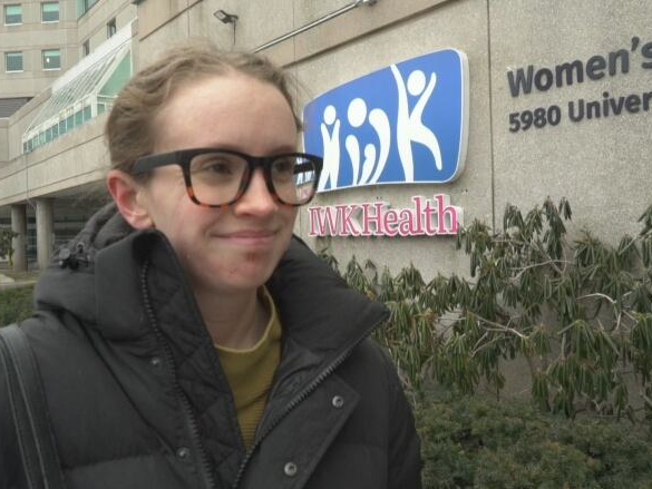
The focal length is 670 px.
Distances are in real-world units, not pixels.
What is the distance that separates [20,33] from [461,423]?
51410 mm

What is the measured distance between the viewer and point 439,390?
14.0ft

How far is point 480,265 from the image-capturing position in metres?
4.62

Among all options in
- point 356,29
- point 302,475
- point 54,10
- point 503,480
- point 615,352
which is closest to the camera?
point 302,475

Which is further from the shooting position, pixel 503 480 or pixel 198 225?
pixel 503 480

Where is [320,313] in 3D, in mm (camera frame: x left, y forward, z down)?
(13, 1614, 167)

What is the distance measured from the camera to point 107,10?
107 ft

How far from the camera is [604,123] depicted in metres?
4.59

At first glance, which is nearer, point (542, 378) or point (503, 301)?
point (542, 378)

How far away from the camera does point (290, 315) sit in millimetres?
1645

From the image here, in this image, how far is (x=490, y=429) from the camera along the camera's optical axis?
338cm

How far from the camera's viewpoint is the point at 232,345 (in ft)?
5.06

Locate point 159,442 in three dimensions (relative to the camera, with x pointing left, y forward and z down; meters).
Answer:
(0.31, 1.28, 0.38)

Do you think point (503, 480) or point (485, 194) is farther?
point (485, 194)

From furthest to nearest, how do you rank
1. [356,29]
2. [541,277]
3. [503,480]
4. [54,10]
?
[54,10]
[356,29]
[541,277]
[503,480]

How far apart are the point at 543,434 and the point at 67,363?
2.57 metres

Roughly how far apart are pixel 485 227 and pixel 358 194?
2.26 m

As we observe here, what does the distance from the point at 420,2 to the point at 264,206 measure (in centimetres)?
533

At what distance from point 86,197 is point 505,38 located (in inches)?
153

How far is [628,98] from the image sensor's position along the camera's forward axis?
4430mm

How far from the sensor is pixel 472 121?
5637 mm

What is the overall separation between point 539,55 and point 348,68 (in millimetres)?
2509

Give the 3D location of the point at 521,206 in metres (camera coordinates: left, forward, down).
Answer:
(-1.55, 5.25, -0.30)
